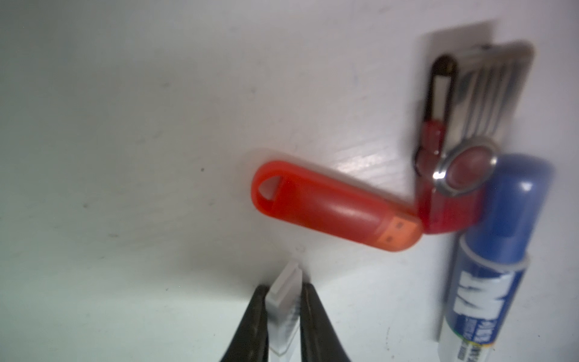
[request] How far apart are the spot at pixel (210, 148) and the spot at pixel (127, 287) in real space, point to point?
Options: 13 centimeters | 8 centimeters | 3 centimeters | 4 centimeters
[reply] 8 centimeters
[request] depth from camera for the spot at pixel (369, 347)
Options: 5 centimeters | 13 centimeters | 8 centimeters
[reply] 13 centimeters
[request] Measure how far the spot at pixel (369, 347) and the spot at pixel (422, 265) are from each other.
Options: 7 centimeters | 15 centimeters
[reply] 7 centimeters
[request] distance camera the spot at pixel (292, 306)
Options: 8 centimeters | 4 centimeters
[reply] 8 centimeters
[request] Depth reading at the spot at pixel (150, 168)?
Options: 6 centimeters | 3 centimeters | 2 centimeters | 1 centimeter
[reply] 6 centimeters
